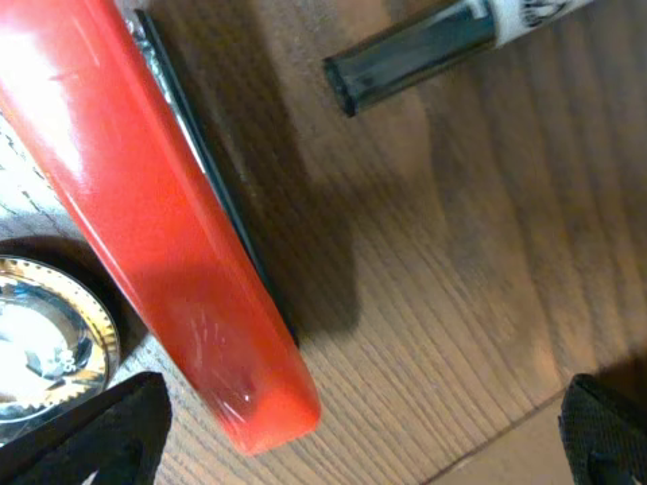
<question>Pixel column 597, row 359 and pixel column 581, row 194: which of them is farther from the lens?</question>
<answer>pixel column 597, row 359</answer>
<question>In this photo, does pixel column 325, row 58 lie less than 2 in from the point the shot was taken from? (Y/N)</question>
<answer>N</answer>
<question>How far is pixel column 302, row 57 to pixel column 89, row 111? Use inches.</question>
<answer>2.1</answer>
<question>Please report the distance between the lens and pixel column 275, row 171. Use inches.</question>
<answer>4.4</answer>
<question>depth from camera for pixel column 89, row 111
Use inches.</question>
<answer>2.6</answer>
